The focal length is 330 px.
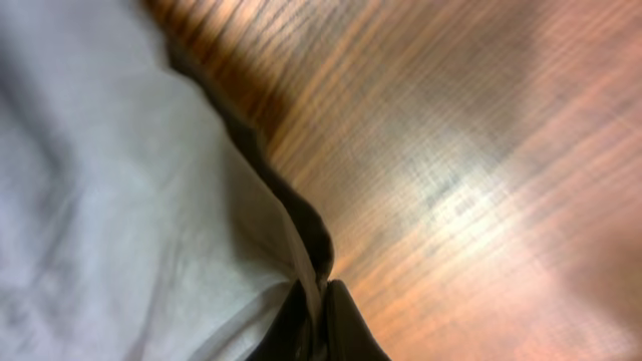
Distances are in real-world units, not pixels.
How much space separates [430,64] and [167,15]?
0.115 meters

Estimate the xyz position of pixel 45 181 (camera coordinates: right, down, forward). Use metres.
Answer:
(-0.143, 0.001, 0.169)

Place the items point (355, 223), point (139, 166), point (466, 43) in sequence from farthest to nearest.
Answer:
point (355, 223), point (139, 166), point (466, 43)

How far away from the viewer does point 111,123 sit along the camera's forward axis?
14.5 centimetres

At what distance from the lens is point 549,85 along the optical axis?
0.131m

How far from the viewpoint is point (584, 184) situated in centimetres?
14.8

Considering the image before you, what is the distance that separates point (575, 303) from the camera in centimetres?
18.1

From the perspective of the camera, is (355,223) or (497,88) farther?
(355,223)

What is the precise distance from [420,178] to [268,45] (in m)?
0.094

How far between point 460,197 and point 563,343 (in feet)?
0.415

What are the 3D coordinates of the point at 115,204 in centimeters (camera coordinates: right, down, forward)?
(-10.4, 1.3, 16.6)

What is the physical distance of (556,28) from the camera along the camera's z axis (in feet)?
0.398

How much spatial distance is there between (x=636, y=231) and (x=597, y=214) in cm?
2.1

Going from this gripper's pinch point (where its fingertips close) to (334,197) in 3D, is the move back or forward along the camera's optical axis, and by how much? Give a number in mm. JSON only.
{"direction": "forward", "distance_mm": 77}

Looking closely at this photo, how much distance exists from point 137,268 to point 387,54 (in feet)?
0.574

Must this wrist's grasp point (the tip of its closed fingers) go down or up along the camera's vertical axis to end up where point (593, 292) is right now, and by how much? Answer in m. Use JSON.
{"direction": "down", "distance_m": 0.027}

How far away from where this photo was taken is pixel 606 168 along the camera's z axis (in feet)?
0.469

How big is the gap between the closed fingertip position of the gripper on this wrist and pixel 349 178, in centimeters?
8.0

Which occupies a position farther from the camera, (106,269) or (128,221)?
(106,269)

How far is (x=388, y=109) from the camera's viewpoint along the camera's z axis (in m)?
0.146

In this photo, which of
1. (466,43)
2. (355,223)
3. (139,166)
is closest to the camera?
(466,43)

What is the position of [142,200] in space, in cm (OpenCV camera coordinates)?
(-8.8, 1.0, 16.2)

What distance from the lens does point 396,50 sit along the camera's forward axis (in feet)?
0.438

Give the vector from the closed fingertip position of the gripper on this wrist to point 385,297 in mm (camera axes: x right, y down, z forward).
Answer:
(42, 38, 106)

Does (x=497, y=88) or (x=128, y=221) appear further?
(x=128, y=221)

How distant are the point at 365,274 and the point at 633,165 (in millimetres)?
137

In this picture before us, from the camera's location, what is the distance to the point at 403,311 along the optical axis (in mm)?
205
